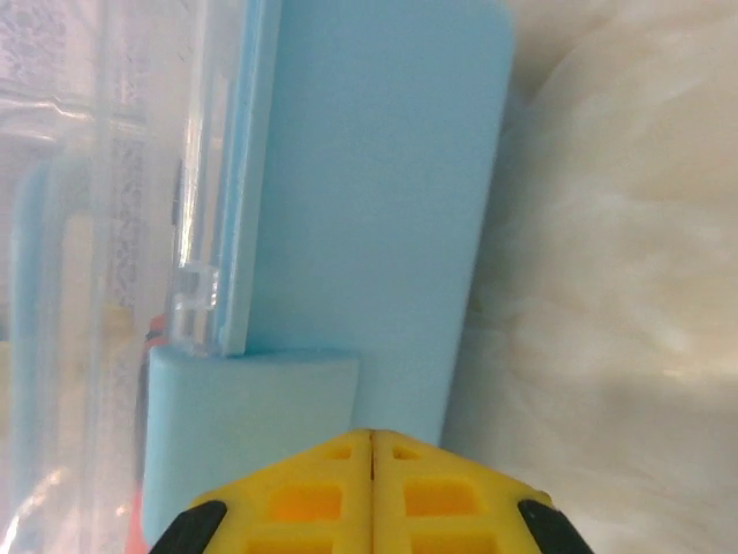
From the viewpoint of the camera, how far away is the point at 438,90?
11.4 centimetres

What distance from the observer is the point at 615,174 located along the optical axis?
124 mm

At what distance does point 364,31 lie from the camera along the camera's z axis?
0.103 meters

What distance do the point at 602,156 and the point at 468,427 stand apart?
0.337 ft

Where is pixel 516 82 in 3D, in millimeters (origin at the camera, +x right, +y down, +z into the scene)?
(51, -69, 155)

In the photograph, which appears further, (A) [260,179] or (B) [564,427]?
(B) [564,427]

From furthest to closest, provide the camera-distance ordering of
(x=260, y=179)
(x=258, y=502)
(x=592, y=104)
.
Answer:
1. (x=592, y=104)
2. (x=260, y=179)
3. (x=258, y=502)

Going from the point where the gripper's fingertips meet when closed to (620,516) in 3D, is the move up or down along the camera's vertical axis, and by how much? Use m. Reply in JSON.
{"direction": "down", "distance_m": 0.027}

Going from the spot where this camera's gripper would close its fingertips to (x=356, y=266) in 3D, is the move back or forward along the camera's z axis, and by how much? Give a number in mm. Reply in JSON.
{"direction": "forward", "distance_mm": 21}

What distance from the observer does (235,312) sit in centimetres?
10.3

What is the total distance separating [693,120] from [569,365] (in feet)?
0.236

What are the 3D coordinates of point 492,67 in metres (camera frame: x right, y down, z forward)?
(0.033, -0.056, 0.119)

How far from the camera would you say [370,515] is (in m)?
0.061

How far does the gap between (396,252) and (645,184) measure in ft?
0.222

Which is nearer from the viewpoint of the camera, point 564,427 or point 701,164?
point 701,164

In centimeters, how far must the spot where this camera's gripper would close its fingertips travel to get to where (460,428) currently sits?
8.8

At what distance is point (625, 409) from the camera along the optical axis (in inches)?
4.74

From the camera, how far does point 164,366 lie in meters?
0.098

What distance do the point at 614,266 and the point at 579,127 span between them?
0.140 ft

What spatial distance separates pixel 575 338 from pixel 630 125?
6.1 cm

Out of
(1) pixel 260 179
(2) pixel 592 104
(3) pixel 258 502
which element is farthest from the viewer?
(2) pixel 592 104

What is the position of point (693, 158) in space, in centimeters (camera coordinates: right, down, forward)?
(7.8, -3.0, 10.8)

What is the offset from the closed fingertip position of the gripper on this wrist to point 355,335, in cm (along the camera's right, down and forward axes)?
(-0.4, -2.1, 2.5)

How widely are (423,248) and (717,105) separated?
76 millimetres

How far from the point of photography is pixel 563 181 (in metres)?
0.138

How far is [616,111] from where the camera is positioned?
124 mm
